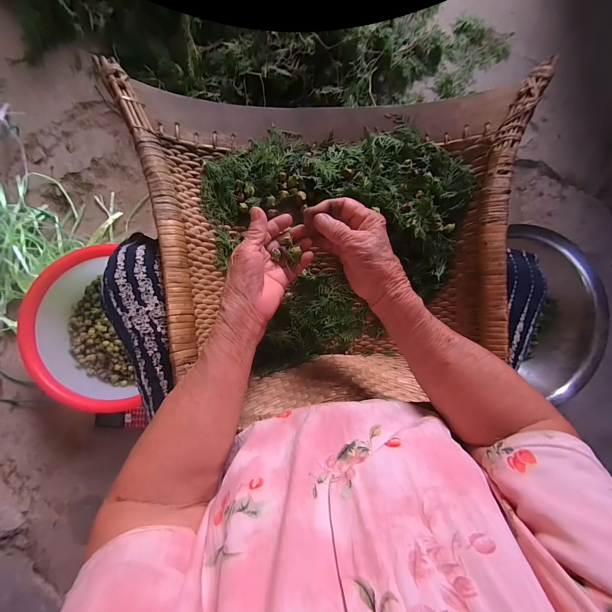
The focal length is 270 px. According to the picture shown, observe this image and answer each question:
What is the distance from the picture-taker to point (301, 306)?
41.9cm

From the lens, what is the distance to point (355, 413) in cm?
28.0

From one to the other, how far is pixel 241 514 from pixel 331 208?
0.955ft

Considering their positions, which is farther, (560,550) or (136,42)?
(136,42)

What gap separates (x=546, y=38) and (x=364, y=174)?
978mm

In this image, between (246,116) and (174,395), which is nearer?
(174,395)

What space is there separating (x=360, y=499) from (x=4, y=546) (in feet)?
3.083

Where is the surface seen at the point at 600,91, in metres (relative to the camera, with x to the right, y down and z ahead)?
(0.878, -0.640, 0.803)

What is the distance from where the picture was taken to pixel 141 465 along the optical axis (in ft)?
0.746

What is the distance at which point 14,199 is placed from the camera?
0.676 m

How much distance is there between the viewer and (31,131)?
68.6cm

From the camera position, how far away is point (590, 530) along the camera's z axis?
16.3 centimetres

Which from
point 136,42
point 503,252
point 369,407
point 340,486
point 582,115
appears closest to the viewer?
point 340,486

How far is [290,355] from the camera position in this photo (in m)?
0.415

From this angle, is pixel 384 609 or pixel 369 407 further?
pixel 369 407

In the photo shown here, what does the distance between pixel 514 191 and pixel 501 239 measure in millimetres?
683

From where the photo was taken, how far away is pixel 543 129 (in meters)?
0.818

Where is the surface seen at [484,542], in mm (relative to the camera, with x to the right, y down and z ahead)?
(111, 147, 168)

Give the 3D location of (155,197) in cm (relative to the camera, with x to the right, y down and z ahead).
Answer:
(-17.1, -12.3, 30.6)

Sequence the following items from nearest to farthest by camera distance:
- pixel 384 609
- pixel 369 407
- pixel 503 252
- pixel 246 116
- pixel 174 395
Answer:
pixel 384 609 < pixel 174 395 < pixel 369 407 < pixel 503 252 < pixel 246 116

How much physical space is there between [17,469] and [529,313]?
110.3cm

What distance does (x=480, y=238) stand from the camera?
1.114 ft

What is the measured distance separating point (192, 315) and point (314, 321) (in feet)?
0.589
